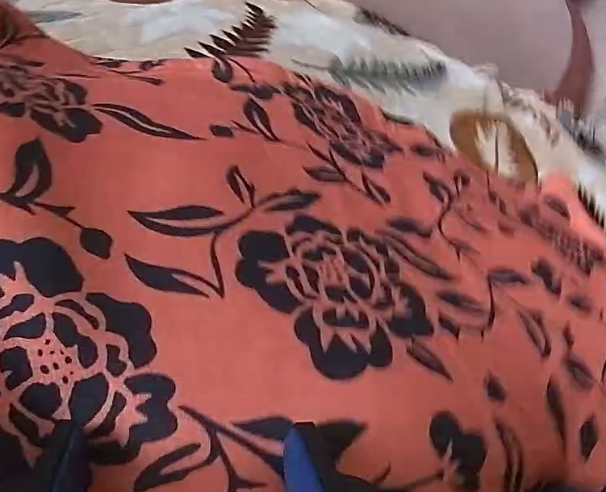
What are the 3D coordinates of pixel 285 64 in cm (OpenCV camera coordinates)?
(-0.8, -13.8, 36.3)

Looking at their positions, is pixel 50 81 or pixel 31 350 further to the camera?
pixel 50 81

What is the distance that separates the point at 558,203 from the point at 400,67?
20.6cm

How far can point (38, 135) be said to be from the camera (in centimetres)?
15.2

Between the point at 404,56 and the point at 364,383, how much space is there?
0.450 meters

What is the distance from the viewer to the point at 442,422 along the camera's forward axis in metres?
0.142

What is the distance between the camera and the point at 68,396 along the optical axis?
104 mm

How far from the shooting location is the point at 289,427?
0.121m

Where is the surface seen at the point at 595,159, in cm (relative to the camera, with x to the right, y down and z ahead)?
(42.7, -13.3, 61.5)

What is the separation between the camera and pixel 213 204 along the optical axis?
0.567ft

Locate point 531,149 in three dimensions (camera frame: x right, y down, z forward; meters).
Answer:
(0.250, -0.107, 0.488)

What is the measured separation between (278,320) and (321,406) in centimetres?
3.0

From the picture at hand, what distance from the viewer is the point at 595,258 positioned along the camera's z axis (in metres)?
0.299

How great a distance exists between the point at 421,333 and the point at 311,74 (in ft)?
0.842

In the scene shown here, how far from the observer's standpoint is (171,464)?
0.337 feet

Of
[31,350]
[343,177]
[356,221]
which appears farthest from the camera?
[343,177]

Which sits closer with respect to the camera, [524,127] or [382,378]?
[382,378]

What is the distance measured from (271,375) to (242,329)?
16 millimetres

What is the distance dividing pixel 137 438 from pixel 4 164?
0.315 ft

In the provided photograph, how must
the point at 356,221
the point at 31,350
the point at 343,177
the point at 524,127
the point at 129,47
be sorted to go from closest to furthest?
the point at 31,350
the point at 356,221
the point at 343,177
the point at 129,47
the point at 524,127

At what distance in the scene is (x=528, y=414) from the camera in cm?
17.4

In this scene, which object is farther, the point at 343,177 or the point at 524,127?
the point at 524,127

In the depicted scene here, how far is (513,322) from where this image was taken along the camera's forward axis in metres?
0.210
